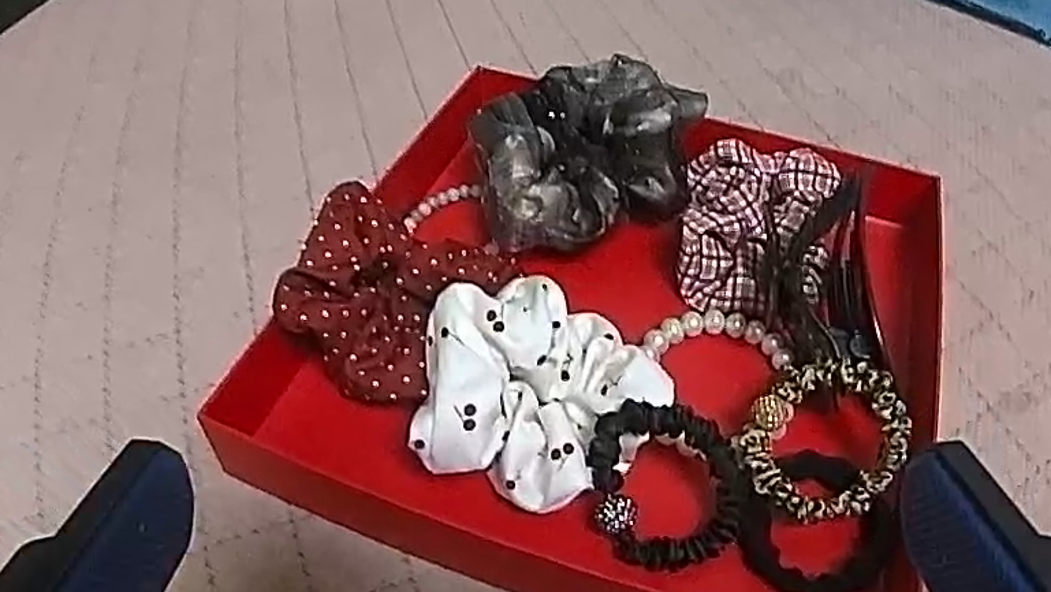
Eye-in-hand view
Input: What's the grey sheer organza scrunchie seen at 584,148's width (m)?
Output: I'd estimate 0.083 metres.
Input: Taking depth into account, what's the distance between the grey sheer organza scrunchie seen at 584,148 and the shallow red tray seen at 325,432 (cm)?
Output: Around 15.9 centimetres.
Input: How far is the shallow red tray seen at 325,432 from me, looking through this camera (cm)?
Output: The depth is 29.0 centimetres.
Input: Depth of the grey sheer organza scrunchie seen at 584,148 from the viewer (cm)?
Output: I'd estimate 35.7 centimetres.
